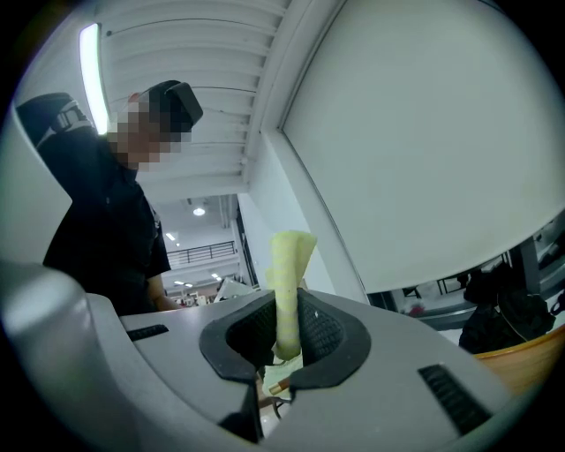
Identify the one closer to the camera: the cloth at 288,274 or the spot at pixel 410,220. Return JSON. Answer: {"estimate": "cloth at 288,274"}
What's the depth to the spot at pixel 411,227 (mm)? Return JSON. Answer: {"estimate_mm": 469}
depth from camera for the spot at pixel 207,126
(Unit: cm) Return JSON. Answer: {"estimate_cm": 128.4}
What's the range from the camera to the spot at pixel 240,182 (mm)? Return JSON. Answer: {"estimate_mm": 2173}
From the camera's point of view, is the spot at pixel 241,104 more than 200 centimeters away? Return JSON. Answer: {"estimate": false}
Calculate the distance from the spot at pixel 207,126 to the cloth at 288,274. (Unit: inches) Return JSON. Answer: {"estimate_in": 78.3}
